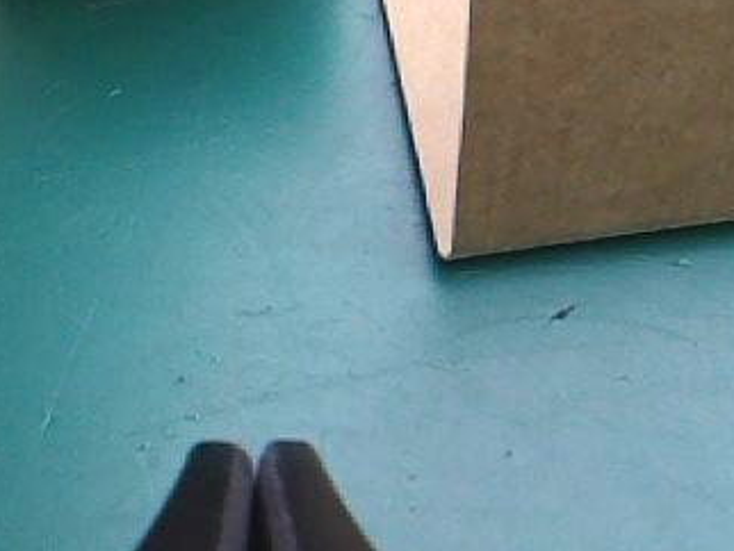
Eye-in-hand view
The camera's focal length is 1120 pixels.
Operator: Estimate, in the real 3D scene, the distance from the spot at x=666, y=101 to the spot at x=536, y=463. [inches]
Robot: 2.8 inches
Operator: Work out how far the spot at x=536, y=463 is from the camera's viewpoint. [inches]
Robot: 8.8 inches
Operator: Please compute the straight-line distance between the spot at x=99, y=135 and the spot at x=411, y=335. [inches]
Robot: 3.3 inches
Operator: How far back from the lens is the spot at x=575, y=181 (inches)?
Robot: 8.7 inches
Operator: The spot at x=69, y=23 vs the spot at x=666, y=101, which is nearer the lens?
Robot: The spot at x=666, y=101
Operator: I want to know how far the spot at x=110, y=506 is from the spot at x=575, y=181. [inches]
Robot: 4.3 inches
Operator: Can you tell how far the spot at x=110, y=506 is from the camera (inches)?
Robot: 8.5 inches
